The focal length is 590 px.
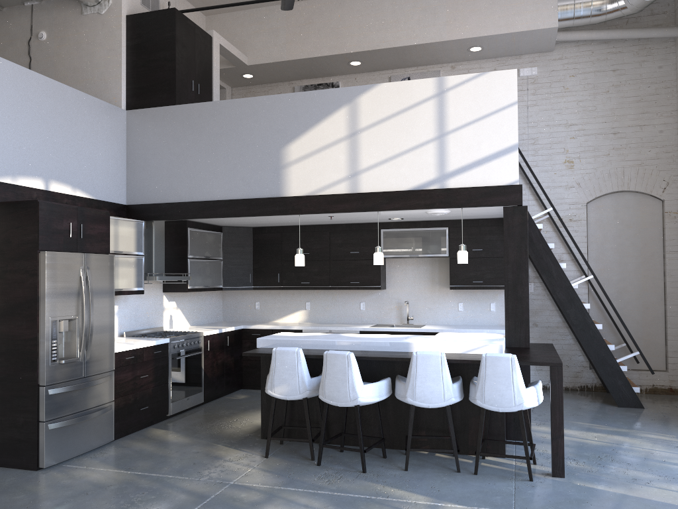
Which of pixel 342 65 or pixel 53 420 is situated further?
pixel 342 65

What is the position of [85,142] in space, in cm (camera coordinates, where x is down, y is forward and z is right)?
(-127, 617, -266)

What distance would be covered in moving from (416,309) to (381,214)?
1757 millimetres

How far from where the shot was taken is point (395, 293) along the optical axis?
821 cm

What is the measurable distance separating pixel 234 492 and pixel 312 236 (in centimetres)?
451

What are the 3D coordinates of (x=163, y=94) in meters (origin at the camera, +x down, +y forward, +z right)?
(-1.94, 6.73, -2.01)

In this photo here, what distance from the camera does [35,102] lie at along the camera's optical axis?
553 cm

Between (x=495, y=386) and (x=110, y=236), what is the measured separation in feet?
13.2

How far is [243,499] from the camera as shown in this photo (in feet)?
13.4

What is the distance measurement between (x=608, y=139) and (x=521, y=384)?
4.78m

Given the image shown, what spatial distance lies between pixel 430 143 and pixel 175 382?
377cm

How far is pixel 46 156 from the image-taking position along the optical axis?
5648 mm

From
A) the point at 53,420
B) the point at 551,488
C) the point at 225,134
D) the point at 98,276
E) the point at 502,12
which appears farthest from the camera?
the point at 502,12

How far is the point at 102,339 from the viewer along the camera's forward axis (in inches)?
212

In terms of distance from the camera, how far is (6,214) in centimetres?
486

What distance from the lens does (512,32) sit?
7420mm

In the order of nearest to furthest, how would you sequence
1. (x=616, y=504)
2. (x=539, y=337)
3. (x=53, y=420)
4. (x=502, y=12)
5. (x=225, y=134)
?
(x=616, y=504), (x=53, y=420), (x=225, y=134), (x=502, y=12), (x=539, y=337)

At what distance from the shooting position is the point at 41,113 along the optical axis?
560 centimetres

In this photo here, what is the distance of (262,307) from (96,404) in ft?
12.2

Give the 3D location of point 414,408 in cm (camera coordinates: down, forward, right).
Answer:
(128, 519, 67)

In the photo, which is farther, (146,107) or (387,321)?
(387,321)

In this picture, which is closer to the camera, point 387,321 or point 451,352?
point 451,352

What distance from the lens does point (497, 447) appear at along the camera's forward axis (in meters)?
4.98
